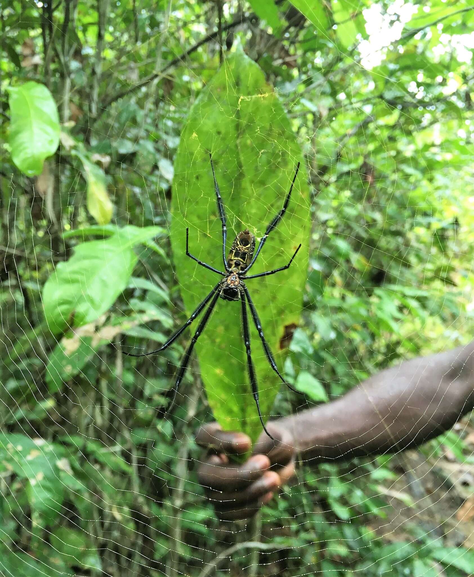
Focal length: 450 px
Width of the large green leaf at x=251, y=205 greater than 20 cm? (yes/no)
Answer:
no
Along whichever side is longest, how long is the large green leaf at x=251, y=205 in cm? Answer in a sentence.
Answer:
A ruler laid along the large green leaf at x=251, y=205 would read about 38.9 cm.
Does the branch at x=173, y=62 or the large green leaf at x=251, y=205 sit farther from the camera? Answer in a sentence.
Answer:
Comparing the branch at x=173, y=62 with the large green leaf at x=251, y=205, the object at greater depth is the branch.
The branch at x=173, y=62 — how wide is it in reality in cm? Answer in a sentence.
Answer:
Width-wise, the branch at x=173, y=62 comes in at 0.9 cm.
What's the distance between the large green leaf at x=251, y=205 and the small green leaf at x=87, y=283 in cm? Answer in a sentence.
Answer:
A straight line from the large green leaf at x=251, y=205 to the small green leaf at x=87, y=283 would be 18.1 cm long.
